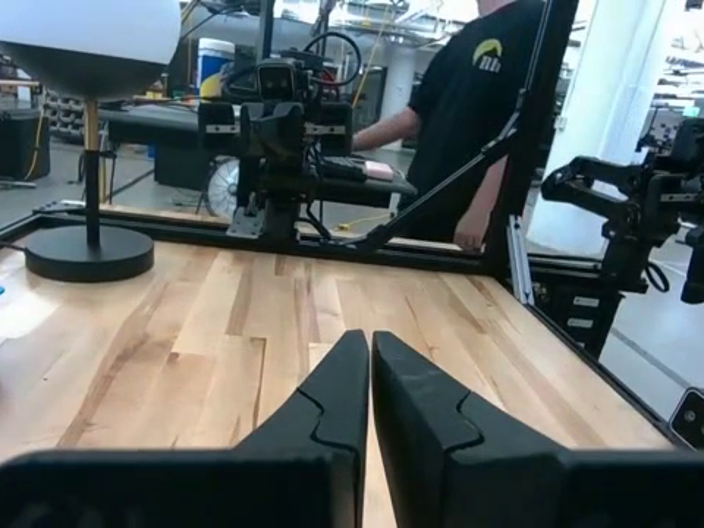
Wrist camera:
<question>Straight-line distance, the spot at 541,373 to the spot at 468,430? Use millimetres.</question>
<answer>Around 522 mm.</answer>
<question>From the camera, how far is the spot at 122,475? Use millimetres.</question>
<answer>That's 34 mm.</answer>
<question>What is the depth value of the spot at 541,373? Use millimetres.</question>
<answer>Estimated at 537 mm.</answer>
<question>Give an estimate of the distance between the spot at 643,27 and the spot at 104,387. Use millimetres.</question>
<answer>That's roughly 4415 mm.</answer>
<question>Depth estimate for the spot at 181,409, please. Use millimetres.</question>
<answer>That's 397 mm.</answer>
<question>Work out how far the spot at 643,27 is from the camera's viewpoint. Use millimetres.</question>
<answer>Estimated at 3626 mm.</answer>
